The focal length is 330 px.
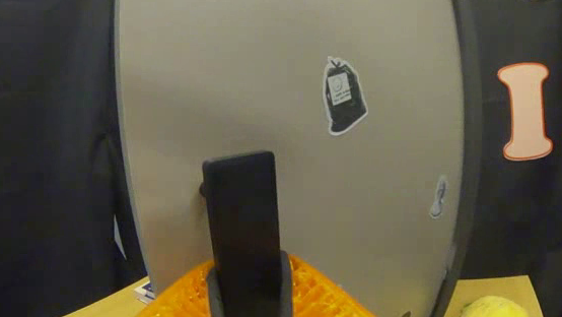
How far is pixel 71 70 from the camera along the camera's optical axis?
3.717ft

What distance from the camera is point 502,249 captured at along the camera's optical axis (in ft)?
2.514

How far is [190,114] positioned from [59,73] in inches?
53.23

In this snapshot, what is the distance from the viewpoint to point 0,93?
883 mm

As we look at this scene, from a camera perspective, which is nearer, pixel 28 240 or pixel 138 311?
pixel 138 311

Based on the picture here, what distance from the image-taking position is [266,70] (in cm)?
15.5

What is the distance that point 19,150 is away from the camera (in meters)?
0.958

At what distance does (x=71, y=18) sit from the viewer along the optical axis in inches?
43.81

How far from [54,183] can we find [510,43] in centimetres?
163.7

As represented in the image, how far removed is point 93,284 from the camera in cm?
116.5

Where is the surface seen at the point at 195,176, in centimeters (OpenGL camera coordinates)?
(-3.7, -0.9, -13.8)

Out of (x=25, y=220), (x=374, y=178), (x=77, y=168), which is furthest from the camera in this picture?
(x=77, y=168)

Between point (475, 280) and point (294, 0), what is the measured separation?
3.093 ft

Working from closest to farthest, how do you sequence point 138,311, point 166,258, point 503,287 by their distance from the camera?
point 166,258 < point 503,287 < point 138,311

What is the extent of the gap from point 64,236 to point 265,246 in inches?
52.31

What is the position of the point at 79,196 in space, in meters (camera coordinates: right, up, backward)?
(-0.825, -0.203, -1.164)

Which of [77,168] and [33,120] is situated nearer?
[33,120]

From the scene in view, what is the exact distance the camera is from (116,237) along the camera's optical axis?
130.1cm

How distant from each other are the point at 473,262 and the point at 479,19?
0.769 m

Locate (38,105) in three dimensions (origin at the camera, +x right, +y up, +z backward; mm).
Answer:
(-963, 213, -1020)

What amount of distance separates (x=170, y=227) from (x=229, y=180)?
0.037 m

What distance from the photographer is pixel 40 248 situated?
39.15 inches

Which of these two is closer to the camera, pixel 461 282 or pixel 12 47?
pixel 461 282
